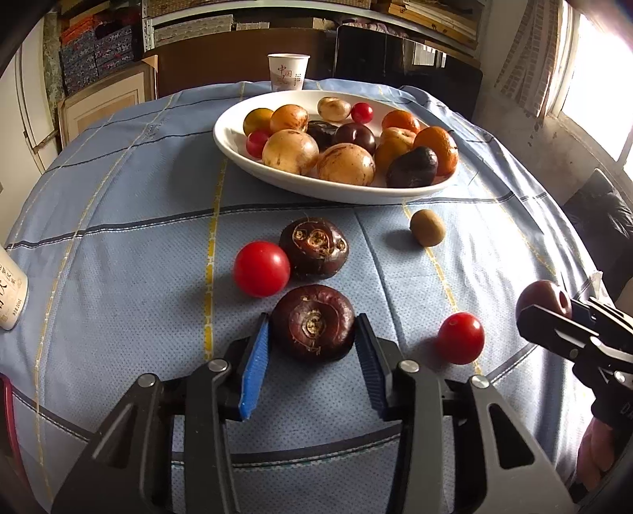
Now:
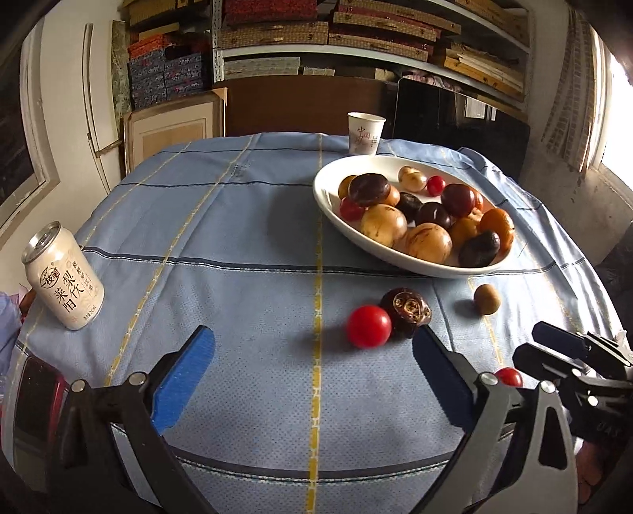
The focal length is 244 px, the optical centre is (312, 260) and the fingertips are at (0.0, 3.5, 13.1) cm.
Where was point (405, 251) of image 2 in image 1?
[316, 177]
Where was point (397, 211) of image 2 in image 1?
[303, 135]
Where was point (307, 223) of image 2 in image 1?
[213, 167]
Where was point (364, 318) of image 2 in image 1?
[251, 258]
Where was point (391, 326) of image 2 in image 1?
[289, 265]
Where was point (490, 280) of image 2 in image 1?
[432, 208]
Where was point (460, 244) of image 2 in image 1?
[387, 165]
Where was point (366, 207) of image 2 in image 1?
[270, 137]
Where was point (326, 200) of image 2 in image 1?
[227, 138]
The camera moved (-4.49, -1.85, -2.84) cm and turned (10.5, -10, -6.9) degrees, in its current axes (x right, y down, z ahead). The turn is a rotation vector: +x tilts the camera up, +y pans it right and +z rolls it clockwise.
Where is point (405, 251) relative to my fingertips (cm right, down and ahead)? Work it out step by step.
In image 1: (316, 177)
Lens distortion: too large to triangulate
Estimated depth ≈ 21.5 cm
Right of the camera ≈ 8.6 cm
Down from the camera ≈ -0.9 cm
From the fingertips = (right, down, depth) - fingertips = (8.6, -0.9, 21.5) - (0.0, 3.5, 13.1) = (8.6, -4.4, 8.4) cm
Between the fingers? no
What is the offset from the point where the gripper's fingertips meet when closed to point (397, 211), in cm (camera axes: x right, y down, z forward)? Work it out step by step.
In image 1: (303, 135)
Lens distortion: too large to triangulate
Estimated depth ≈ 21.2 cm
Right of the camera ≈ 7.7 cm
Down from the camera ≈ -4.5 cm
From the fingertips = (right, down, depth) - fingertips = (7.7, -4.5, 21.2) - (0.0, 3.5, 13.1) = (7.7, -8.0, 8.1) cm
Between the fingers? no
